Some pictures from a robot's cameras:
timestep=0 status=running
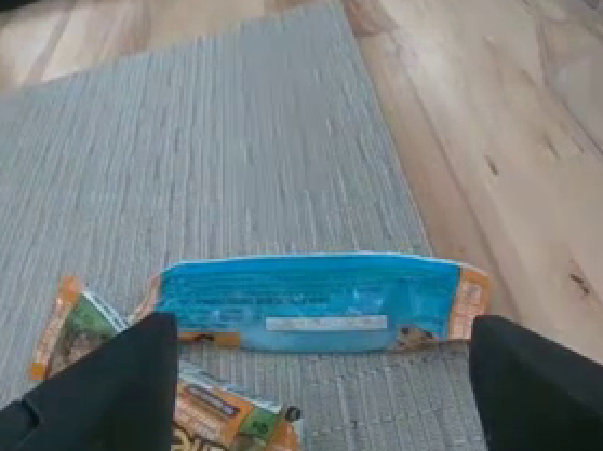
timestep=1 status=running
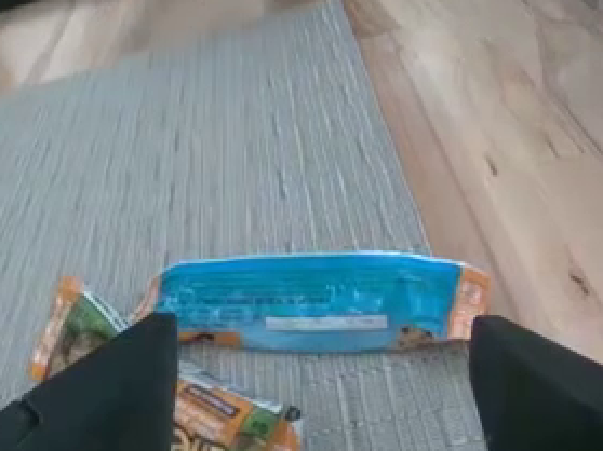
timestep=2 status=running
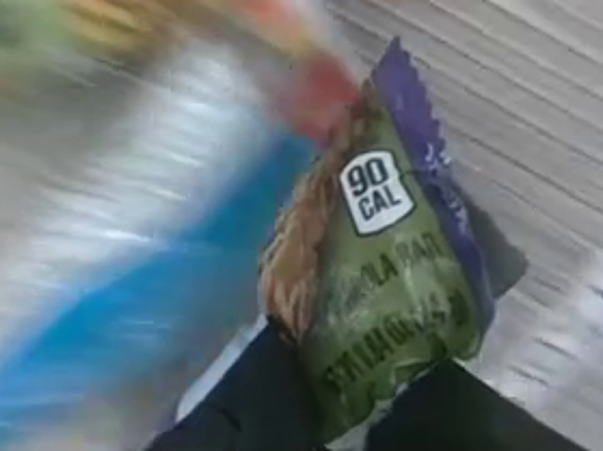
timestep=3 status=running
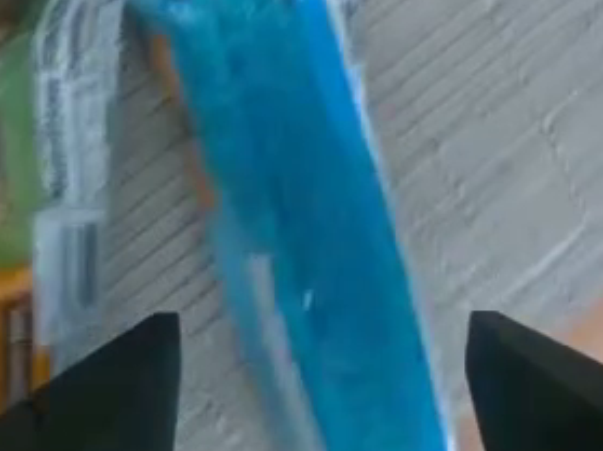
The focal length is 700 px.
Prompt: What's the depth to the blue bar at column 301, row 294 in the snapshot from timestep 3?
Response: 12.5 cm

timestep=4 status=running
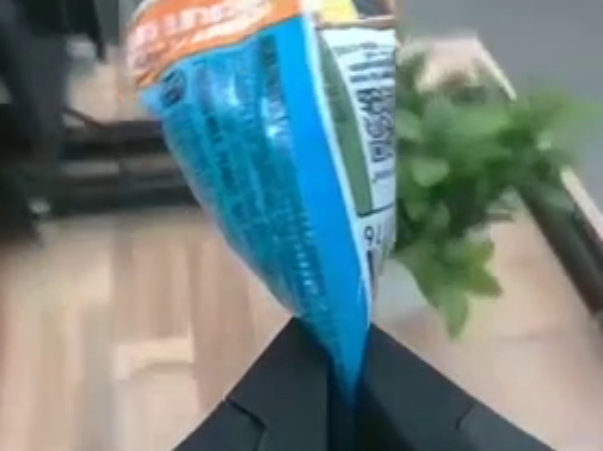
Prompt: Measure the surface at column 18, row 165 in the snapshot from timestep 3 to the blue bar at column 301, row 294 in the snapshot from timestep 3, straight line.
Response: 5.4 cm

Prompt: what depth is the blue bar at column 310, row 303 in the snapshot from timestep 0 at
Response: 26.0 cm

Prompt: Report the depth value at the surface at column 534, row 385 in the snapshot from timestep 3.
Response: 8.7 cm

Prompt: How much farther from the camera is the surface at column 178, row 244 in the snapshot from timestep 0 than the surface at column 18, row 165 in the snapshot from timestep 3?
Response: 23.3 cm

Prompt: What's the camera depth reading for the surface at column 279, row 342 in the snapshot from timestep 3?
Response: 13.0 cm

